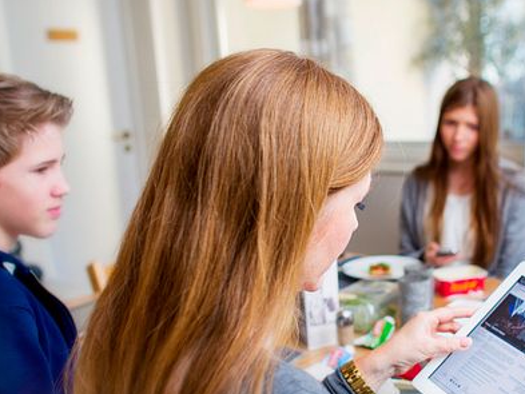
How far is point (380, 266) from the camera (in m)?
2.000
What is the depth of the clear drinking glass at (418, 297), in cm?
147.0
